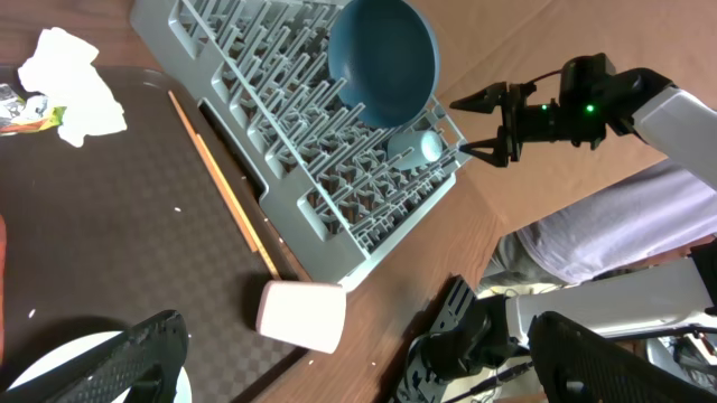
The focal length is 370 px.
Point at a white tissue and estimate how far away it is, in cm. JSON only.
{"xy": [58, 73], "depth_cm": 37.0}
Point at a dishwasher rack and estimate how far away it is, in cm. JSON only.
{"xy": [347, 199], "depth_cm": 59.6}
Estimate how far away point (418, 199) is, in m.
0.719
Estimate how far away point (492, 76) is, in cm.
87.3
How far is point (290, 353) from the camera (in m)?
0.417
